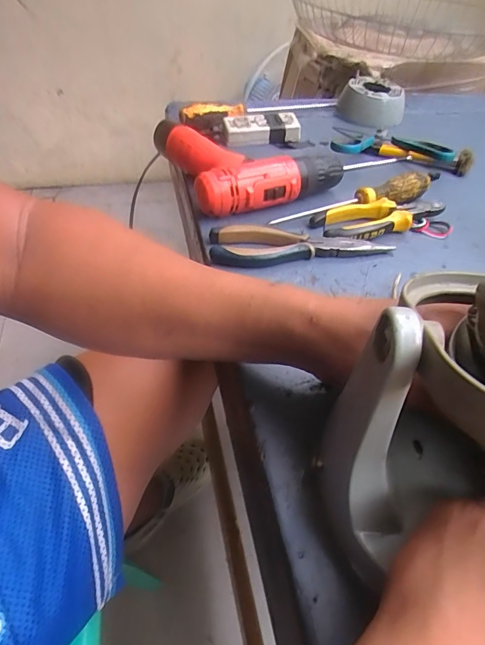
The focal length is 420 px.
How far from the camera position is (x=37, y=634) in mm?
307

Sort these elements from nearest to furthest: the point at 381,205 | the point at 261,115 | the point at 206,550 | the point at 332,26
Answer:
the point at 381,205 → the point at 261,115 → the point at 206,550 → the point at 332,26

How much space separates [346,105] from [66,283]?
61.0 cm

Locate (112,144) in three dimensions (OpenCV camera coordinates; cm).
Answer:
(-55.1, -75.5, 184.1)

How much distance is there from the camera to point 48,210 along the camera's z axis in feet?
1.043

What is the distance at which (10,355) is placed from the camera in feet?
4.033

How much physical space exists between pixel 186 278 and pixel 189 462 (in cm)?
70.6

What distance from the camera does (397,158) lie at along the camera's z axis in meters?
0.592

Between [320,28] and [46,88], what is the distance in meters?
1.177

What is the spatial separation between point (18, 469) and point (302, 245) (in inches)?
13.07

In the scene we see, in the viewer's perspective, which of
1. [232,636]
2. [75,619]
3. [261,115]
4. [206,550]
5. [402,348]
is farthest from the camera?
[206,550]

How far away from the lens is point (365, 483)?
211 millimetres

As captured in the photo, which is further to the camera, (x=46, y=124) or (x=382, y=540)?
(x=46, y=124)

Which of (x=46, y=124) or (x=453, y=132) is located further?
(x=46, y=124)

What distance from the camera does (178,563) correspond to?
0.839 meters

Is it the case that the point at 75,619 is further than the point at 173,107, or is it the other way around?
the point at 173,107

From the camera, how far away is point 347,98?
0.719 meters

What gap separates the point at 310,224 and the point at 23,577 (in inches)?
16.75

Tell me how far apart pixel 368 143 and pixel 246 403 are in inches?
18.27

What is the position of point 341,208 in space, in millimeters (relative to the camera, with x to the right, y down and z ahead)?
(113, -129, 484)

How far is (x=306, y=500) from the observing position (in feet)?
0.847

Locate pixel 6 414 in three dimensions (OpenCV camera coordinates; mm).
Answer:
(-221, 86, 396)

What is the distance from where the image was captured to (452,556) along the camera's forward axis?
0.544 feet
